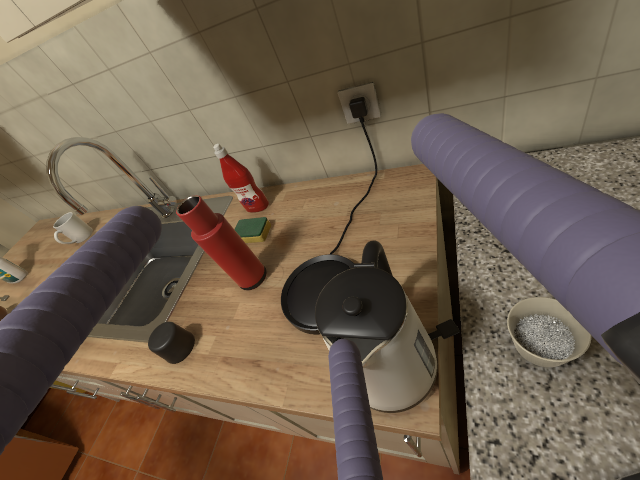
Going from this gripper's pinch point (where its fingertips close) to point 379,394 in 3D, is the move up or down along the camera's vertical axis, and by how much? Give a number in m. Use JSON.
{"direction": "down", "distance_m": 0.210}

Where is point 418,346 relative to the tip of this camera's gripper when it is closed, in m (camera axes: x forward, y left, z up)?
(0.275, -0.135, -0.136)

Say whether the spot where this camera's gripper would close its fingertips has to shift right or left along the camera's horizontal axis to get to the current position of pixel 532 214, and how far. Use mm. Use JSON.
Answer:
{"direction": "right", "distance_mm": 42}

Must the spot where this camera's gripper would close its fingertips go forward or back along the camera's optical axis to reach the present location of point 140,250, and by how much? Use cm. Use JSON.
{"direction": "back", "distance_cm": 3.2}

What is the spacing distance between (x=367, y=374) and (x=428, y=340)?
0.125m

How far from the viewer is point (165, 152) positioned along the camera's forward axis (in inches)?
39.45

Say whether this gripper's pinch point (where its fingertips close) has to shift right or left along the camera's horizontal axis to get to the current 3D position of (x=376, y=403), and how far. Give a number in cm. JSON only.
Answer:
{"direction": "right", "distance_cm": 8.9}

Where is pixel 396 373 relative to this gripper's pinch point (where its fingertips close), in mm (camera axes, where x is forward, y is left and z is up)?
(266, -104, -168)

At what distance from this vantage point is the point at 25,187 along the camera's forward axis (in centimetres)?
133.4

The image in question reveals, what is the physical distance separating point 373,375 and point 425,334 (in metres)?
0.108

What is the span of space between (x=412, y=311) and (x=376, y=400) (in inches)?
5.99

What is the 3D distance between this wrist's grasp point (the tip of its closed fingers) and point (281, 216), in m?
0.769

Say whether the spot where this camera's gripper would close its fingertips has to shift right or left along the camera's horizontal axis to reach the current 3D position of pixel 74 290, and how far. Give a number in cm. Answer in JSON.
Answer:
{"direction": "left", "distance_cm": 5.7}

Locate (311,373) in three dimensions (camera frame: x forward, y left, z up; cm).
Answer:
(57.7, 1.5, -24.2)

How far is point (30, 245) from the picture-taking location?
4.516 ft

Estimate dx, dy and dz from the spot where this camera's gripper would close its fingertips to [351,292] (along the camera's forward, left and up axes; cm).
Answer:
(26.8, -4.7, -6.5)

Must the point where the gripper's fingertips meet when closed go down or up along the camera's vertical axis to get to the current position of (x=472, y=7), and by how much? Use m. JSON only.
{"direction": "up", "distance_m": 0.414}

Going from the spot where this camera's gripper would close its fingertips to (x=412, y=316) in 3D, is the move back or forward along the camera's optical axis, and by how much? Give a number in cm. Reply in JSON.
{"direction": "forward", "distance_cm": 25.9}

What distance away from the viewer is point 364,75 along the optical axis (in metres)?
0.692

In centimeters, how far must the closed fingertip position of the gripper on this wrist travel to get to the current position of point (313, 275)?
56.5
